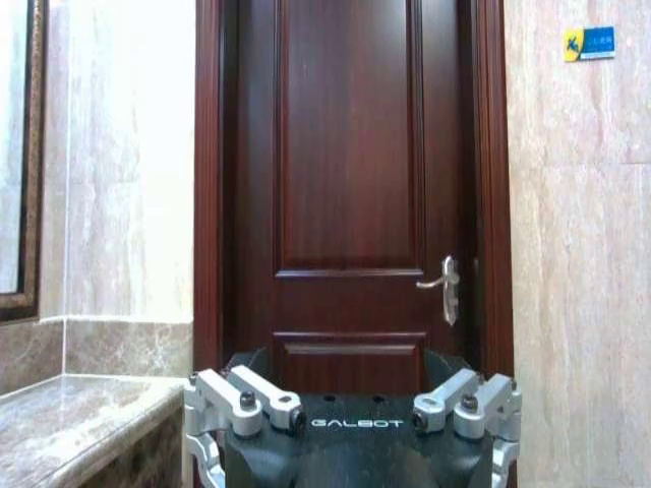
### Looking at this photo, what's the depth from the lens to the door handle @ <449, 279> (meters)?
The door handle @ <449, 279> sits about 0.912 m away.

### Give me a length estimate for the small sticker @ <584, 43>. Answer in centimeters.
That's around 12.0 cm.

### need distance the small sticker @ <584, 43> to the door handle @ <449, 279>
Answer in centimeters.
Roughly 57.2 cm in a straight line.

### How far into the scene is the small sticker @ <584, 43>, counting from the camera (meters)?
The depth is 0.855 m.

